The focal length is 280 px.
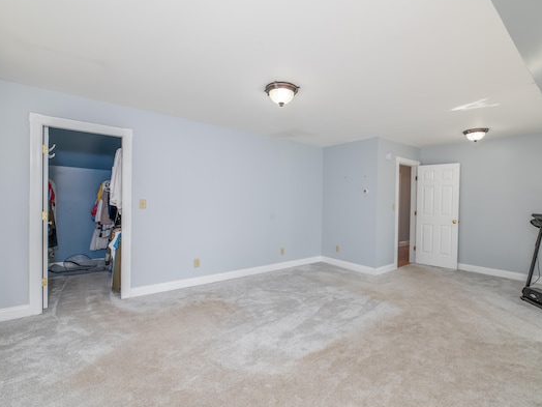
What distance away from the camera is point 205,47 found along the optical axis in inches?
84.9

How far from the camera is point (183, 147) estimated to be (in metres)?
4.09

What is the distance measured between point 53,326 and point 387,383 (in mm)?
3036

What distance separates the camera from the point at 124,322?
2958mm

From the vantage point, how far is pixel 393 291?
391 cm

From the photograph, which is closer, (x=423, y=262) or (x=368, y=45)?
(x=368, y=45)

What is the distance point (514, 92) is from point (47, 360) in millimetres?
4733

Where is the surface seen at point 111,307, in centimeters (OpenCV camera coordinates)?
(-182, 118, 337)

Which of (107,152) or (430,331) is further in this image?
(107,152)

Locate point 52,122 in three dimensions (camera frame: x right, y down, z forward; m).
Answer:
(-2.33, -0.86, 3.18)

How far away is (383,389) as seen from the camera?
1867 mm

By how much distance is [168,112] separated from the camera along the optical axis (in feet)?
12.5

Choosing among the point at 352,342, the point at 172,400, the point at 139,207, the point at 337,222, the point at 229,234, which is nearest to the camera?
the point at 172,400

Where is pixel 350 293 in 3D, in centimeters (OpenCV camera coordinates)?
(109, 123, 383)

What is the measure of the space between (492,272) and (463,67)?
159 inches

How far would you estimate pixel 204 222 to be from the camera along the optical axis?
4306 mm

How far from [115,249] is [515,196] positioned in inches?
242

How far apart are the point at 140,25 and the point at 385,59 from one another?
1783 millimetres

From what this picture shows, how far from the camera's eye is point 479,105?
10.1 ft

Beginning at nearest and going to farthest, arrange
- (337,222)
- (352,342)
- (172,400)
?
1. (172,400)
2. (352,342)
3. (337,222)

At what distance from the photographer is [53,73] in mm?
2735

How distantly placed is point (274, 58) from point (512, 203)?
4711mm

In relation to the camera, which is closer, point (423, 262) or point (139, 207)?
point (139, 207)
